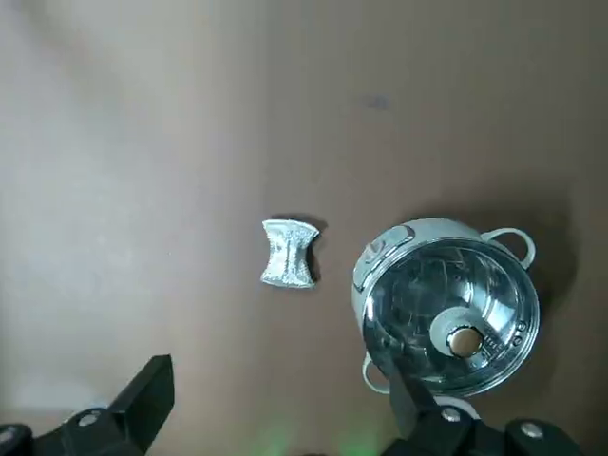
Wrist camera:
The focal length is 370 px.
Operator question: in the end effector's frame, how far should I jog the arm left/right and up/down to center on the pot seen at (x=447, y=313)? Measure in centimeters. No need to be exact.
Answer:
Move 19 centimeters right and 9 centimeters down.
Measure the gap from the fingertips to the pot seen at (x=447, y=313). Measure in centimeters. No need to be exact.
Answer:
Estimated at 37 centimeters.
